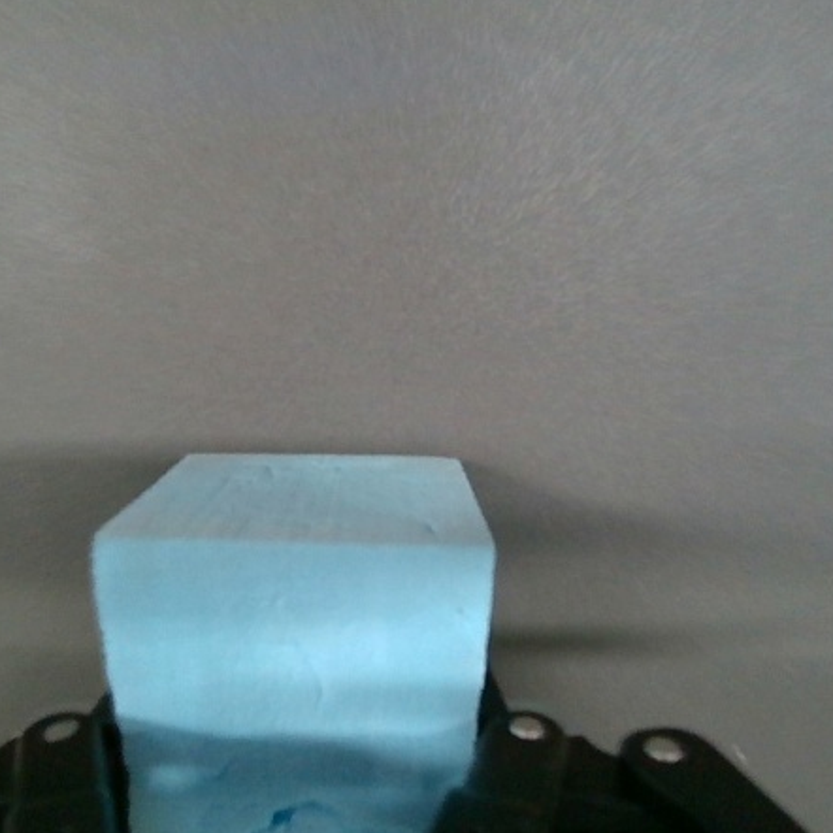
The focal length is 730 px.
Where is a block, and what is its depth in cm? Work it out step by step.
Position in the image: (293, 600)
Endpoints: (106, 658), (485, 658)
Size in pixels = 485 - 106 = 379 px
Physical size ≈ 5.4 cm
Depth = focal length * physical size / size in pixels = 730 * 5.4 / 379 = 10.4 cm
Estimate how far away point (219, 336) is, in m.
0.162
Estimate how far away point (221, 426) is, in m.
0.164
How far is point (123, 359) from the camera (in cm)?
16.5
